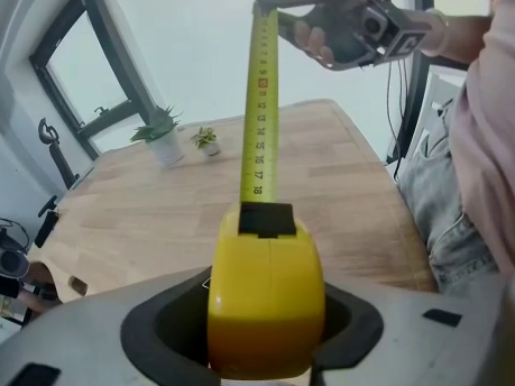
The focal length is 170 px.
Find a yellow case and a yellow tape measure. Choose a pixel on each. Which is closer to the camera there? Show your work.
Yellow case: pixel (265, 311), depth ~ 6.6 cm
Yellow tape measure: pixel (258, 183), depth ~ 11.7 cm
Depths: 6.6 < 11.7
Closer to the camera: yellow case
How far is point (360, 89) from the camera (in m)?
0.77
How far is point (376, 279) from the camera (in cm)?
17.6
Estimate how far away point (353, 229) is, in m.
0.23
